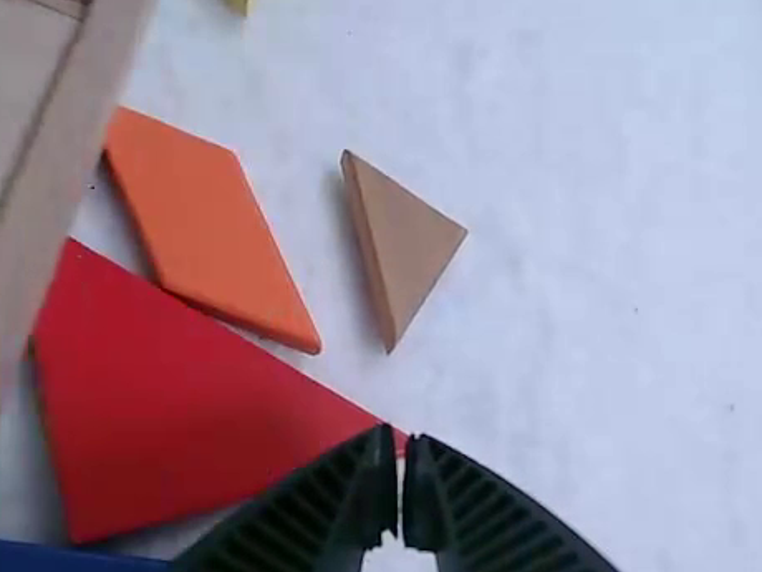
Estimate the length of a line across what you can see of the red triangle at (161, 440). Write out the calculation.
True size: about 4.3 cm
Edges: (105, 539), (226, 327)
Size in the image = sqrt((226 - 105)^2 + (539 - 327)^2) = 244 px
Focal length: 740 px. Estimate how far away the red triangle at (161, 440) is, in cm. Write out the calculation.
Depth = focal length * true size / size in the image = 740 * 4.3 / 244 = 13.0 cm
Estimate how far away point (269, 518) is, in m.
0.102
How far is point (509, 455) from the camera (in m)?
0.159
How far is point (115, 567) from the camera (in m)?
0.126
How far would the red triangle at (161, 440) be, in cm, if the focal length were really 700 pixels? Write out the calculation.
Depth = focal length * true size / size in the image = 700 * 4.3 / 244 = 12.3 cm
